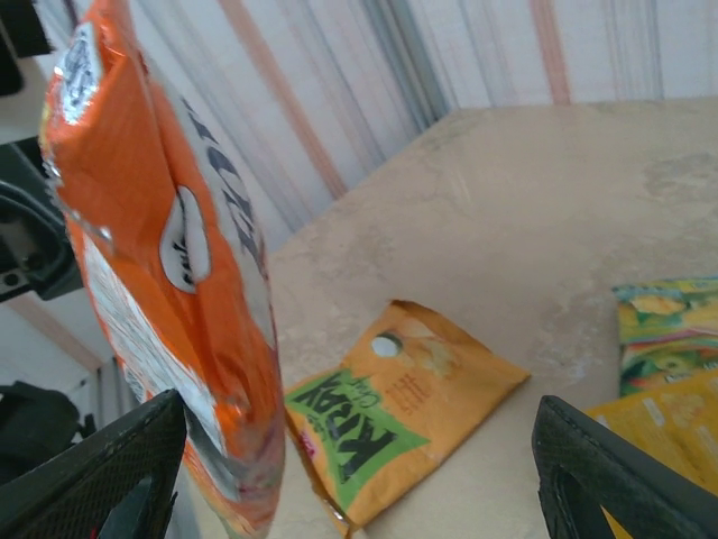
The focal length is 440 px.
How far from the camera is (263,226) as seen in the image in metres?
0.807

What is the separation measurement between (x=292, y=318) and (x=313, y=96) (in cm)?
43.3

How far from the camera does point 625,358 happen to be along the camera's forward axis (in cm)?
29.6

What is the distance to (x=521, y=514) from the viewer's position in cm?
27.2

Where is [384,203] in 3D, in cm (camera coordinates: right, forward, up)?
(4.4, 69.6, 9.9)

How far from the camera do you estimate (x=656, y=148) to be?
0.481 m

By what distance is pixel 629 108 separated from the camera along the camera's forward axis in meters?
0.569

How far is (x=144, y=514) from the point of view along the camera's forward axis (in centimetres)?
8.0

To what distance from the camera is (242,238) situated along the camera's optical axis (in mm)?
96

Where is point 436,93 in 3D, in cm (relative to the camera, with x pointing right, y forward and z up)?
(16.0, 87.3, 34.3)

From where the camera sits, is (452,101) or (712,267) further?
(452,101)

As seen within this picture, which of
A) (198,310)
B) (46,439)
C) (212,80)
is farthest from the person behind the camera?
(212,80)

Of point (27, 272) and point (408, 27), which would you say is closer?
point (27, 272)

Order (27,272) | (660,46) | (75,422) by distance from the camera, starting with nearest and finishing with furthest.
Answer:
(27,272) < (75,422) < (660,46)

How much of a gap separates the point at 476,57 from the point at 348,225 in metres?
0.362

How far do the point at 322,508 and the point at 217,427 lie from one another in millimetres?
297

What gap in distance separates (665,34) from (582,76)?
0.118 meters

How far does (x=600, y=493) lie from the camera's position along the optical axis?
0.073 metres

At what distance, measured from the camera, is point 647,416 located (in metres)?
0.244

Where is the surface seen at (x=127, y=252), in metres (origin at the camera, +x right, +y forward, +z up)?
(-0.042, 0.080, 0.003)

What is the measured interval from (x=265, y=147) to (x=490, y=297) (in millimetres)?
508

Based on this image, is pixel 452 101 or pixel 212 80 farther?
pixel 452 101

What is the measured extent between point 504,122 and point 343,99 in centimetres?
29.4
